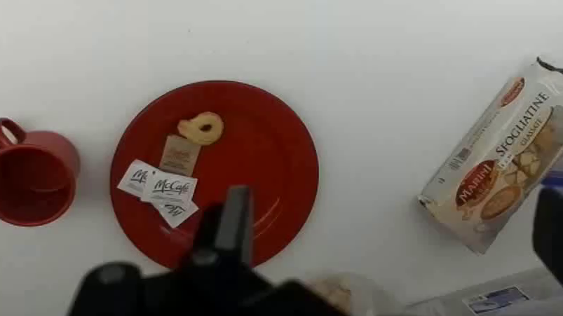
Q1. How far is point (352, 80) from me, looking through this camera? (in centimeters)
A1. 65.5 centimeters.

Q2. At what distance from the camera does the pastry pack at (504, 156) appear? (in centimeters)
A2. 65.0 centimeters.

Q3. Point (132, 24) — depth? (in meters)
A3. 0.587 meters.

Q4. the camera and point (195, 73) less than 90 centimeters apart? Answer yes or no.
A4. Yes.

